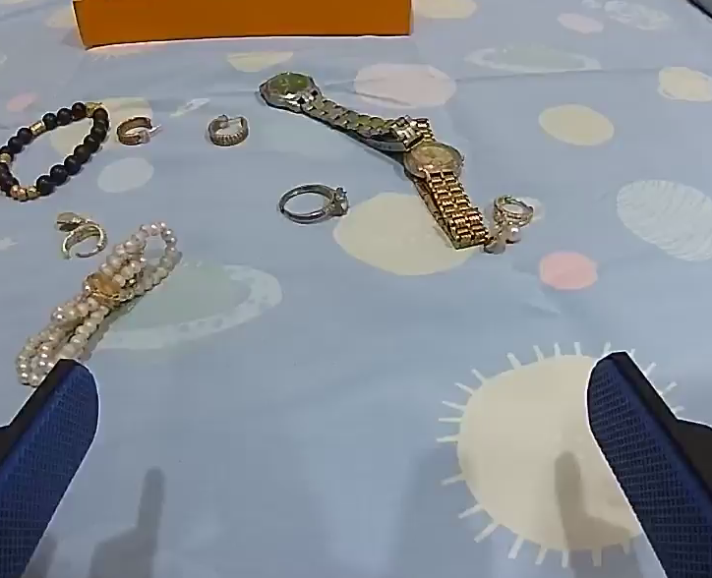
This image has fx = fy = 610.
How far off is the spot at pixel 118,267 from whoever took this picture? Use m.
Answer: 0.189 m
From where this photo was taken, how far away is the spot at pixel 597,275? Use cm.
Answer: 19.5 cm
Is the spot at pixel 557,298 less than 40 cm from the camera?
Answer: Yep
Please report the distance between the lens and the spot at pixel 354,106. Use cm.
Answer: 27.3 cm
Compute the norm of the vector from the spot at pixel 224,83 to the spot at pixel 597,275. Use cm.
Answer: 20.3 cm
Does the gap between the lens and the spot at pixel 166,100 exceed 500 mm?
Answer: Nope
